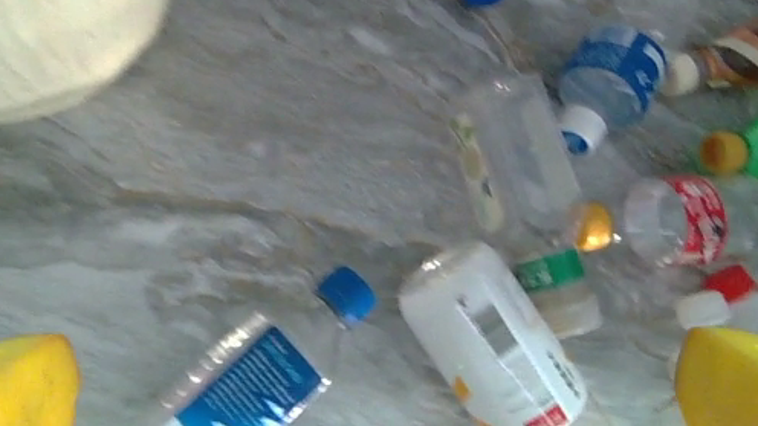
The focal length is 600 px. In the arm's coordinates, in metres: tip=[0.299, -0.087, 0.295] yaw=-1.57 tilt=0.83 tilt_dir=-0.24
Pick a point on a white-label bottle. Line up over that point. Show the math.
White-label bottle: pixel (495, 361)
Spot straight below the gripper: (258, 362)
Offset right in the picture ≈ 0.124 m
Offset up in the picture ≈ 0.001 m
Picture right, in the arm's axes = (cos(yaw), sin(yaw)) = (cos(-1.57), sin(-1.57)) = (0.001, -1.000)
Picture up, in the arm's axes = (-sin(yaw), cos(yaw)) = (1.000, 0.001)
Move = offset right * picture right + offset up * picture up = 0.124 * (0.001, -1.000) + 0.001 * (1.000, 0.001) = (0.001, -0.124) m
Target = tip + move = (0.299, -0.087) + (0.001, -0.124) = (0.300, -0.211) m
Distance to move = sqrt(0.001^2 + (-0.124)^2) = 0.124 m
Lined up already (within 0.02 m)? 0.124 >= 0.02, so no
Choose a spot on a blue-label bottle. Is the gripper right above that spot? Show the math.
Blue-label bottle: pixel (229, 399)
Spot straight below the gripper: (258, 362)
Offset right in the picture ≈ -0.012 m
Offset up in the picture ≈ -0.017 m
Picture right, in the arm's axes = (cos(yaw), sin(yaw)) = (cos(-1.57), sin(-1.57)) = (0.001, -1.000)
Picture up, in the arm's axes = (-sin(yaw), cos(yaw)) = (1.000, 0.001)
Move = offset right * picture right + offset up * picture up = -0.012 * (0.001, -1.000) + (-0.017) * (1.000, 0.001) = (-0.017, 0.012) m
Target = tip + move = (0.299, -0.087) + (-0.017, 0.012) = (0.282, -0.075) m
Distance to move = sqrt((-0.017)^2 + 0.012^2) = 0.021 m
Lined up (within 0.02 m)? 0.021 >= 0.02, so no
